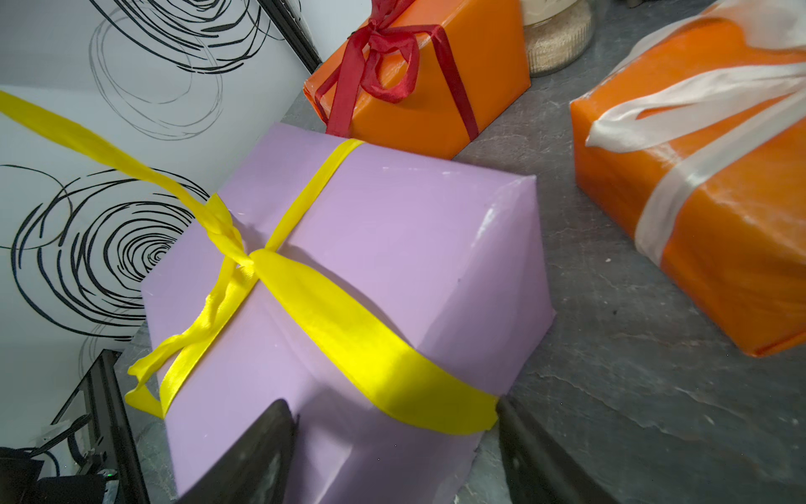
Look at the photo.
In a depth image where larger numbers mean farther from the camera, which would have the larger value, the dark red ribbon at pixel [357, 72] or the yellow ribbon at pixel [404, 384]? the dark red ribbon
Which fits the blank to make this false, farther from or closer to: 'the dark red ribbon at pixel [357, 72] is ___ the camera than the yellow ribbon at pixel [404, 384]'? closer to
